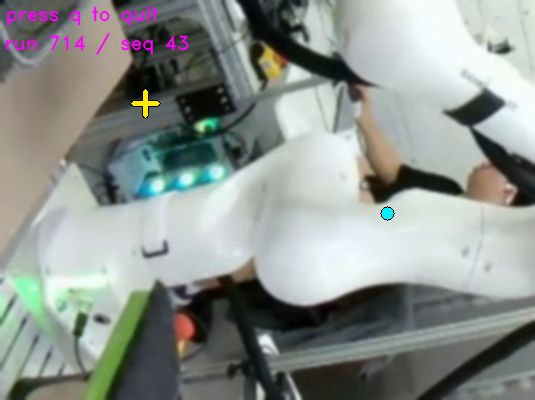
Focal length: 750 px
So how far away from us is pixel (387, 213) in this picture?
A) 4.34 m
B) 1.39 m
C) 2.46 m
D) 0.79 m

D

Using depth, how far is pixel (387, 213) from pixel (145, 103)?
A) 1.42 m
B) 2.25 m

A

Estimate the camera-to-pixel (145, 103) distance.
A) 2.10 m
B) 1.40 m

A

